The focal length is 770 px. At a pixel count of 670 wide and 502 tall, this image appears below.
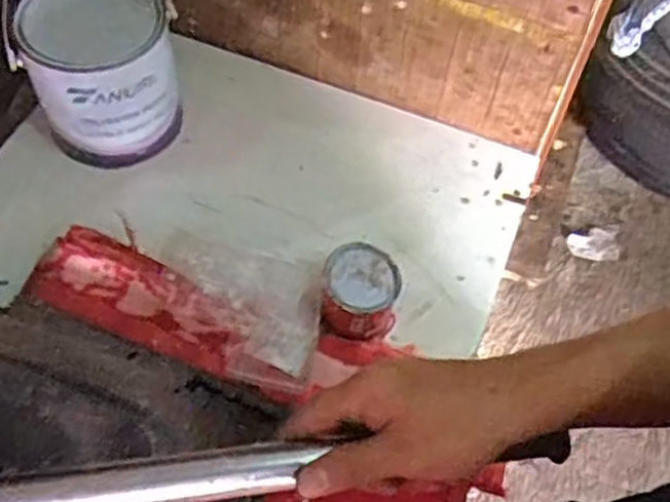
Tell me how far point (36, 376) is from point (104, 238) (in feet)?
0.531

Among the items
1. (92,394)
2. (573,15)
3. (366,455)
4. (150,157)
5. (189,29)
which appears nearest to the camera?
(366,455)

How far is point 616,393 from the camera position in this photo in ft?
1.288

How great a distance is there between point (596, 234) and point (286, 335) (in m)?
1.126

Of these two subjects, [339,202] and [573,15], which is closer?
[573,15]

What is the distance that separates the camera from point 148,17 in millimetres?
765

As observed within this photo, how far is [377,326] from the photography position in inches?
29.61

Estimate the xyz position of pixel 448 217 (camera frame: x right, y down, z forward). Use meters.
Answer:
(0.124, -0.037, 0.843)

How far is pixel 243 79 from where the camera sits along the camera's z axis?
914 mm

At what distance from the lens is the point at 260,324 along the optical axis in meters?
0.717

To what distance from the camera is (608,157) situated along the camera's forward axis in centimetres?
171.1

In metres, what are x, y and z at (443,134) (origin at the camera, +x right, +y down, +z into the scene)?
(0.126, -0.135, 0.897)

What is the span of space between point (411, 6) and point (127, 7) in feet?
0.944

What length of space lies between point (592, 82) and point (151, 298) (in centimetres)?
122.9

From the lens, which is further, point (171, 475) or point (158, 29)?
point (158, 29)

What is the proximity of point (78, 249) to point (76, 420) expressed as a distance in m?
0.166

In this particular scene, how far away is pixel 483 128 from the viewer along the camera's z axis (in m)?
0.884

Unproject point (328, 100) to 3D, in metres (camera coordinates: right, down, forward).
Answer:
(-0.008, -0.180, 0.914)

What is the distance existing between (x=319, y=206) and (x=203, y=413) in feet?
0.951

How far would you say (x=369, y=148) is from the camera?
35.11 inches

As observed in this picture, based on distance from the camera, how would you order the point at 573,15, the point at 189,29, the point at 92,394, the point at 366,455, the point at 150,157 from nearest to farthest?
the point at 366,455 < the point at 92,394 < the point at 573,15 < the point at 150,157 < the point at 189,29

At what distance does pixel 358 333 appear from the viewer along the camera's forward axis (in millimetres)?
750

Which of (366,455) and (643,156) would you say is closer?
(366,455)
